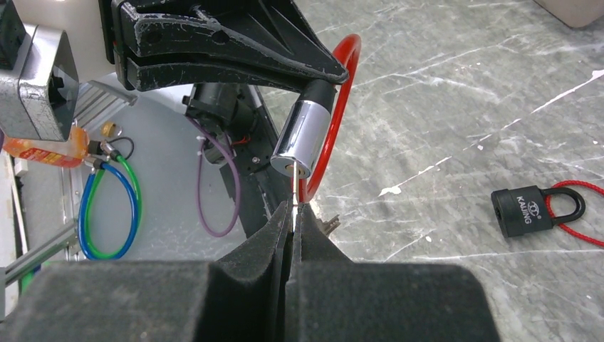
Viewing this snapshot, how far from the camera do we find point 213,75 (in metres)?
0.187

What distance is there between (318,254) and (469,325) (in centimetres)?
5.6

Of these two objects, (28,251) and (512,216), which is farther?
(28,251)

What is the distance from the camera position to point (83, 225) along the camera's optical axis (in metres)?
0.682

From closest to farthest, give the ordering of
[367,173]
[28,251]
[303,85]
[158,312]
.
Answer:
[158,312] < [303,85] < [367,173] < [28,251]

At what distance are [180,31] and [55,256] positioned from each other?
82.7 centimetres

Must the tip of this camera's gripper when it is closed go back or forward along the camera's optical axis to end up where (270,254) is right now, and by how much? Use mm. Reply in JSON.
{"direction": "back", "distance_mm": 67}

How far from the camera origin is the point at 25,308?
3.0cm

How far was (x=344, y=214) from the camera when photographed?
0.471 metres

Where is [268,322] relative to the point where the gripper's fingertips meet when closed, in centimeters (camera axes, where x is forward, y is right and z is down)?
(-9.1, -0.2, 1.0)

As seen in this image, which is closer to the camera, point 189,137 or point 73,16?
point 73,16

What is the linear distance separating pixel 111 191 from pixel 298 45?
0.675 meters

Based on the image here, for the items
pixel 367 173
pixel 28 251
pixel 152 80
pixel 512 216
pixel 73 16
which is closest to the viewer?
pixel 73 16

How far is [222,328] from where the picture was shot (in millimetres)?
39

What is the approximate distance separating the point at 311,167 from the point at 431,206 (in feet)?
1.014

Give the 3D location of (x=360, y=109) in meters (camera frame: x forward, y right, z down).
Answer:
(0.504, 0.086, -0.098)

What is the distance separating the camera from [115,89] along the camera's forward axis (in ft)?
2.351

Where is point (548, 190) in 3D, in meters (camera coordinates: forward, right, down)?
(0.364, 0.287, 0.025)

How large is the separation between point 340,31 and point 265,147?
0.251 metres

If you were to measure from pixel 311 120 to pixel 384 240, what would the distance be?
1.020ft

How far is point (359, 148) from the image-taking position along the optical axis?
48.8cm

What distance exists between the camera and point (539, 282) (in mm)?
357

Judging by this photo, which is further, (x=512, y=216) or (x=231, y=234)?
(x=231, y=234)

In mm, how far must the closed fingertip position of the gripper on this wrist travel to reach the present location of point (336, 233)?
332

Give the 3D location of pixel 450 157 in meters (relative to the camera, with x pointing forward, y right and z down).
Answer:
(0.430, 0.200, -0.016)

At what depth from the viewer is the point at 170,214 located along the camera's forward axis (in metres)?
0.606

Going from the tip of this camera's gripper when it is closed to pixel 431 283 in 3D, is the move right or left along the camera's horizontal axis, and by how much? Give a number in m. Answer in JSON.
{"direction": "right", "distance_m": 0.019}
